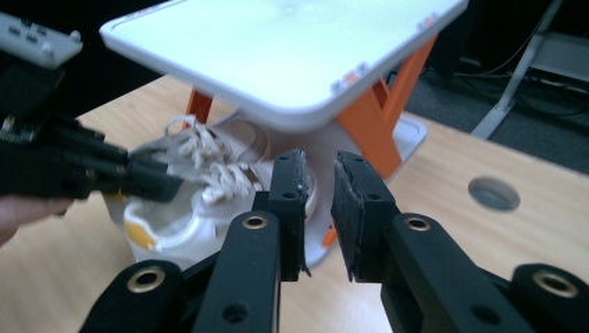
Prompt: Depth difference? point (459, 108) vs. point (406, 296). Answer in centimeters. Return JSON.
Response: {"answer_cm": 146.4}

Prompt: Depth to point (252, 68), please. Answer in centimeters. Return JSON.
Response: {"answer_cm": 19.2}

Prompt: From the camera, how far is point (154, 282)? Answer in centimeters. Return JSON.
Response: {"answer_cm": 5.7}

